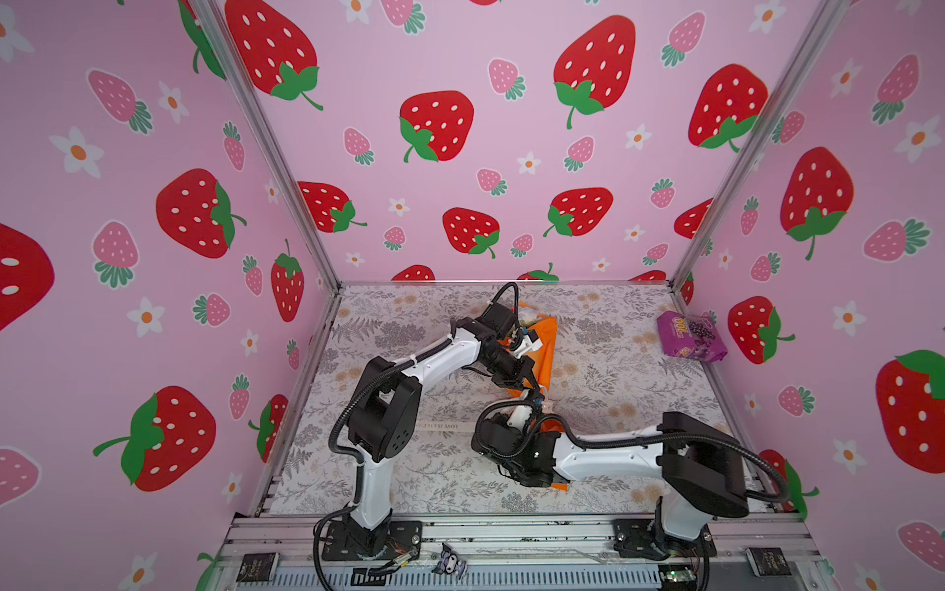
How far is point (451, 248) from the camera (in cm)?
117.3
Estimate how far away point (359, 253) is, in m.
1.18
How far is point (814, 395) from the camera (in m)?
0.75
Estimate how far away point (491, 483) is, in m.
0.83
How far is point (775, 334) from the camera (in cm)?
83.8
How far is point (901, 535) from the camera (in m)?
0.59
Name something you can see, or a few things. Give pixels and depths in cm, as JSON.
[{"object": "purple snack bag", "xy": [690, 337], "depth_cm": 102.1}, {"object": "small black box", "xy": [254, 567], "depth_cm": 70.6}]
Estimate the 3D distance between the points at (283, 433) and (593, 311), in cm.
97.0
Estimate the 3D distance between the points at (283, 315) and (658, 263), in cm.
117.5
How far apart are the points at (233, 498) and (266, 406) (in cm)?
21.0
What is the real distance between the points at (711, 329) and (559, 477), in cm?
74.8
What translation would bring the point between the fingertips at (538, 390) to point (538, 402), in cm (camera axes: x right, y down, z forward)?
-1.5, 0.2, -10.4
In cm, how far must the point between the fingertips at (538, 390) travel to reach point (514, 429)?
14.4
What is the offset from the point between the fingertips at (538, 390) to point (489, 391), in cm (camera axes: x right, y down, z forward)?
-11.3, 2.9, 13.2
